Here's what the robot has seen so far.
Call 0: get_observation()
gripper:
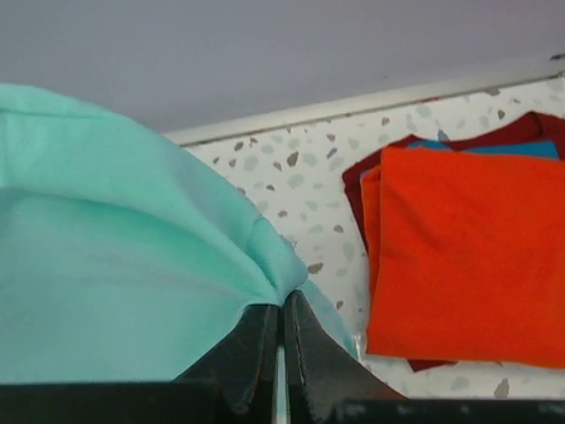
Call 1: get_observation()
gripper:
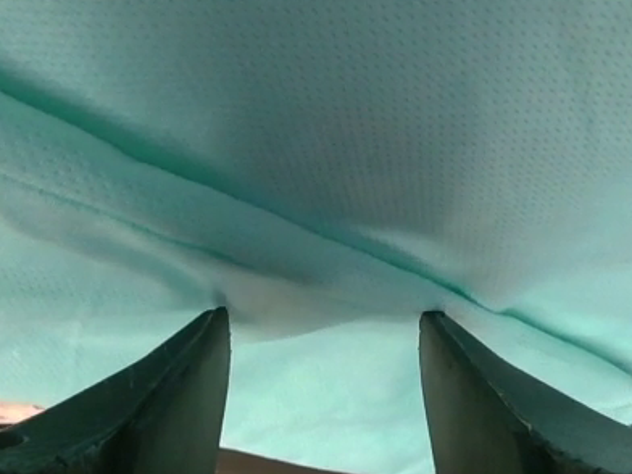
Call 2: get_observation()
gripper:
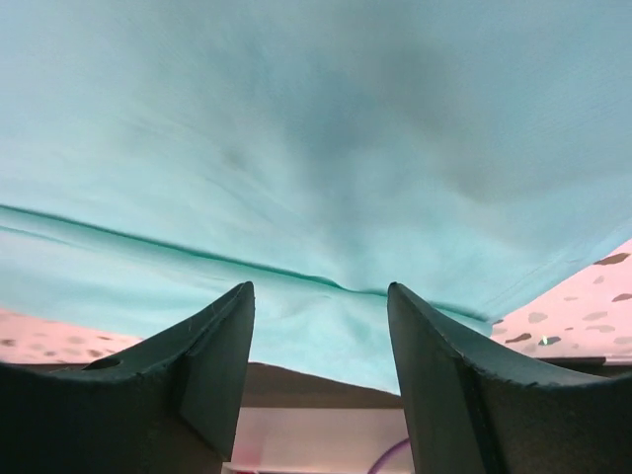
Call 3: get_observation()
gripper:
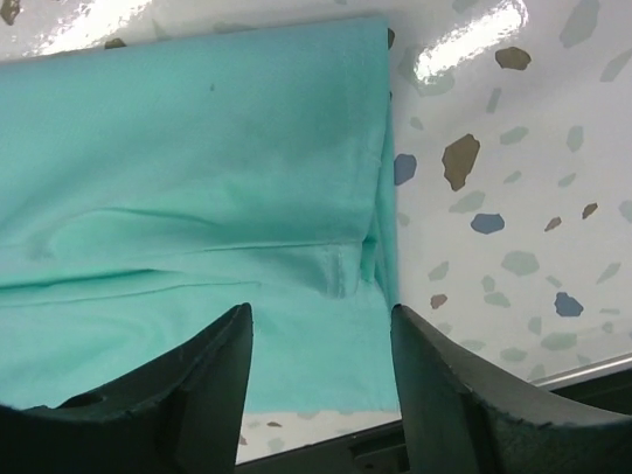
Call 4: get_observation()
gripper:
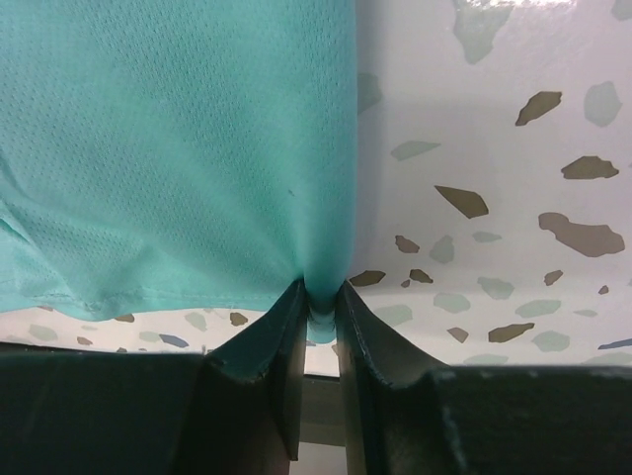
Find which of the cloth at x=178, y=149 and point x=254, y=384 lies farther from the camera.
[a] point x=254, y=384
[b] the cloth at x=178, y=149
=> b
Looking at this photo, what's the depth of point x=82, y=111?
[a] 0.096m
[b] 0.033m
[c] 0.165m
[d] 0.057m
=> a
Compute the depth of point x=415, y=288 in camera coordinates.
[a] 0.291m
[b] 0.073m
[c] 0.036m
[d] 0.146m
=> d
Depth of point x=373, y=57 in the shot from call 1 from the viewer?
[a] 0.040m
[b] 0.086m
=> b
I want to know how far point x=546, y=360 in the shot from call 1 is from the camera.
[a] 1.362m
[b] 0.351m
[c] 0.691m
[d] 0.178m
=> d
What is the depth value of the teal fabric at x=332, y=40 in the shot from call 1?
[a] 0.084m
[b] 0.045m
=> a
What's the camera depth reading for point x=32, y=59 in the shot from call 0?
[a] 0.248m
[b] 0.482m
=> b
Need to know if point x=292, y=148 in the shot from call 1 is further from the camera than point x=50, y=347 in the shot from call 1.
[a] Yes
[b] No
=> b
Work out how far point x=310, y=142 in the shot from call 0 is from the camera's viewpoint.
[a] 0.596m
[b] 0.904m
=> a
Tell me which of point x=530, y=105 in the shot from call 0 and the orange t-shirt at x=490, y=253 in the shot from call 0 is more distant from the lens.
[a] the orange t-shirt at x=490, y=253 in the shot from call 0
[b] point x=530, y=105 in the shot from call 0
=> b
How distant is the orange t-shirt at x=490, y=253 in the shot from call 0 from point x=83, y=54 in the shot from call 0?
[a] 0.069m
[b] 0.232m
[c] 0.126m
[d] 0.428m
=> d
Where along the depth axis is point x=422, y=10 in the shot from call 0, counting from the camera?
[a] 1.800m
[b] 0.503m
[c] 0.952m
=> b
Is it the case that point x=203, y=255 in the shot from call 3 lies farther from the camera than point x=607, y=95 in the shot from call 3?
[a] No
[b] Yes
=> b
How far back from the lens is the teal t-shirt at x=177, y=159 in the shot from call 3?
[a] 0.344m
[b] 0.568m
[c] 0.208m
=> c
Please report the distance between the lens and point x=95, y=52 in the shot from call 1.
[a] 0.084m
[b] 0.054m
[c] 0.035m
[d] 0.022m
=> a
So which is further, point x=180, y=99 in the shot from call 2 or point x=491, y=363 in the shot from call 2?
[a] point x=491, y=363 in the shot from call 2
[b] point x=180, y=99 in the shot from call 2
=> b
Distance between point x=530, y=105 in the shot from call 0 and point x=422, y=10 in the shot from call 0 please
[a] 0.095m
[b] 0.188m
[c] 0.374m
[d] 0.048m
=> b
